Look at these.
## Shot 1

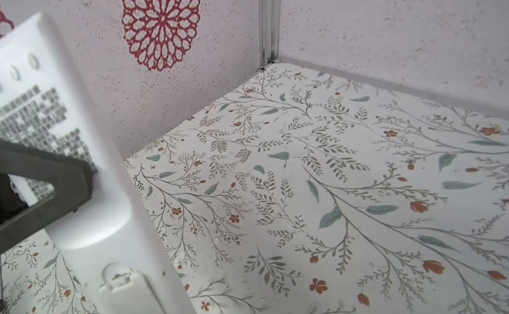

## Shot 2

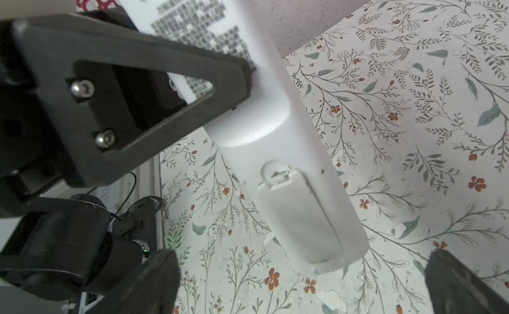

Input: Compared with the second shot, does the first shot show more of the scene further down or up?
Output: Up.
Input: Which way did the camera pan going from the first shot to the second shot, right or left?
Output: Left.
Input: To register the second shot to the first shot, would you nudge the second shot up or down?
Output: Down.
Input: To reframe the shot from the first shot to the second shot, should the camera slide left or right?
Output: Left.
